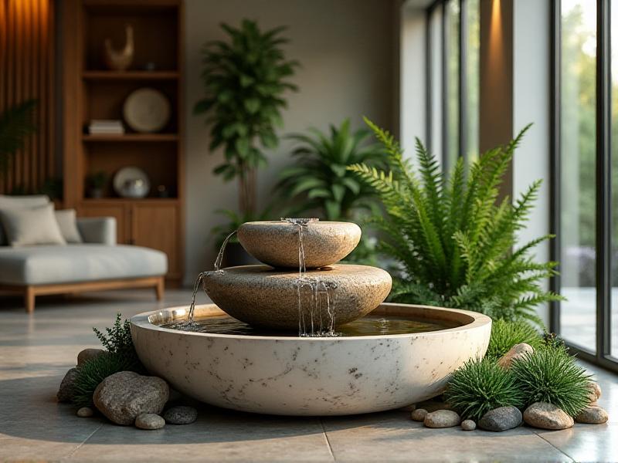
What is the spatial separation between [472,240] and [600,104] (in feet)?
2.84

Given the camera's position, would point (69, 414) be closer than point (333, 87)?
Yes

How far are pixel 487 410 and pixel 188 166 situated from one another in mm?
5884

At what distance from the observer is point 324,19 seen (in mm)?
8258

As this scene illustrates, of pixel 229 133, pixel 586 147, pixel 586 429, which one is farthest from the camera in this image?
pixel 229 133

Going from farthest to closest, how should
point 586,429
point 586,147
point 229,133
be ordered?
1. point 229,133
2. point 586,147
3. point 586,429

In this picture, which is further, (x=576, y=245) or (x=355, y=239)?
(x=576, y=245)

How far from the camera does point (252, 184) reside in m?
8.26

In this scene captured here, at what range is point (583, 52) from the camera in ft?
14.0

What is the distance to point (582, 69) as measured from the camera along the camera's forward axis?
427cm

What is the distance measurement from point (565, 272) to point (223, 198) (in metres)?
4.39

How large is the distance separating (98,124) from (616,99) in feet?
17.2

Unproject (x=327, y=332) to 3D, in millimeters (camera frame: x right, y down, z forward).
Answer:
(66, 350, 2955)

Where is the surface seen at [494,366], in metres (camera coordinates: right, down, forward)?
(0.62, 0.45, 2.83)

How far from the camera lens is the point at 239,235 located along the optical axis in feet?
10.3

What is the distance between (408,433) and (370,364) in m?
0.24

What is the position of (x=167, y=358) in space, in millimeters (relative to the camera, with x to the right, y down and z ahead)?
(-466, 418, 2797)

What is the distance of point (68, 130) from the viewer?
7801mm

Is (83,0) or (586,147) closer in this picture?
(586,147)

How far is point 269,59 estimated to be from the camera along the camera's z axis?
25.1ft

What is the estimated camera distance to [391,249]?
4438 millimetres

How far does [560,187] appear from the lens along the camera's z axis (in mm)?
4598

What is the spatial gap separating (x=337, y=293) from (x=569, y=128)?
215cm
